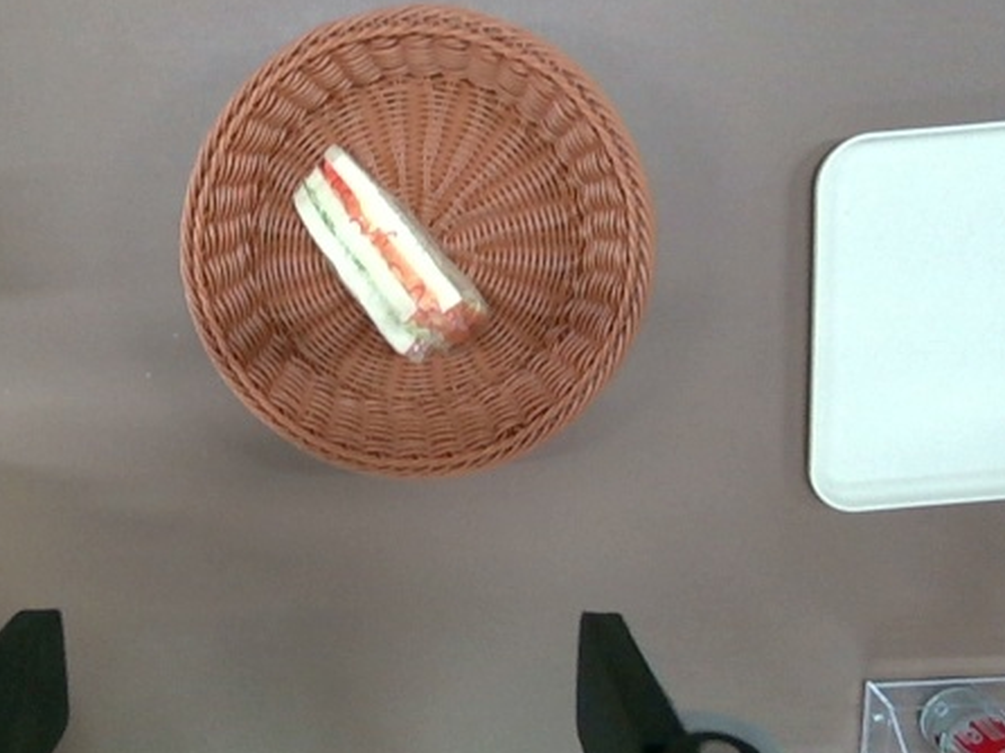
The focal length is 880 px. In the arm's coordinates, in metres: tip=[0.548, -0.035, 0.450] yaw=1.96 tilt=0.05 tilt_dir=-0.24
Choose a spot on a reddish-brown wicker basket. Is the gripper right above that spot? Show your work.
Reddish-brown wicker basket: pixel (469, 118)
Going straight down, the gripper lands at: (386, 317)
Gap right in the image ≈ 0.052 m
Gap up in the image ≈ 0.111 m
Image right, in the arm's axes = (cos(yaw), sin(yaw)) = (cos(1.96), sin(1.96)) = (-0.379, 0.925)
Image up, in the arm's axes = (-sin(yaw), cos(yaw)) = (-0.925, -0.379)
Move = gap right · image right + gap up · image up = 0.052 · (-0.379, 0.925) + 0.111 · (-0.925, -0.379) = (-0.122, 0.006) m
Goal = tip + move = (0.548, -0.035) + (-0.122, 0.006) = (0.426, -0.029) m
Distance to move = √((-0.122)² + 0.006²) = 0.122 m
Lined up (within 0.02 m)? 0.122 ≥ 0.02, so no
